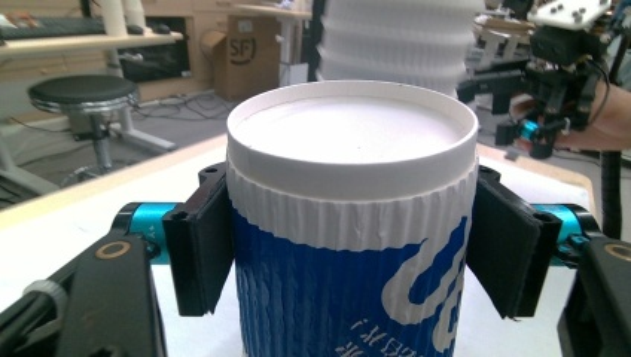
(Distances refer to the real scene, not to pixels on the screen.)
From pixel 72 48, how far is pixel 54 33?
139 millimetres

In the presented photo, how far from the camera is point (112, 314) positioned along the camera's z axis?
0.050 metres

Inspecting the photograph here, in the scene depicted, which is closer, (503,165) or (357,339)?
(357,339)

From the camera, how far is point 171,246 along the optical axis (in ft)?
0.247

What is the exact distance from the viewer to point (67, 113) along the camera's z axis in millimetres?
1020

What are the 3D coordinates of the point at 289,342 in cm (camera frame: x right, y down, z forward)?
(-0.7, 4.1, 7.9)

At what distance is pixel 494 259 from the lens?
84 millimetres

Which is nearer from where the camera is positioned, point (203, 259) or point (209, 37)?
point (203, 259)

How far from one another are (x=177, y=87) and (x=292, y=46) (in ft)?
3.553

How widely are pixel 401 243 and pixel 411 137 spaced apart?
0.029 metres

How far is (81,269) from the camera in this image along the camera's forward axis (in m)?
0.061

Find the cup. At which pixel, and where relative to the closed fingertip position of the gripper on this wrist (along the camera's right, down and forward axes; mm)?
(350,223), offset (-3, 2, -49)

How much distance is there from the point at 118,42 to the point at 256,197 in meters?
1.562

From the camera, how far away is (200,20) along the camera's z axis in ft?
8.631

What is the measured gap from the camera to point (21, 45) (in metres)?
1.075

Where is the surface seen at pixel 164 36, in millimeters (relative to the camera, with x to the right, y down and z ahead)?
(-698, -656, 1480)

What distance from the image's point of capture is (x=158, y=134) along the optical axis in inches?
81.14

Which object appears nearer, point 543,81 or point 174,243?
point 174,243
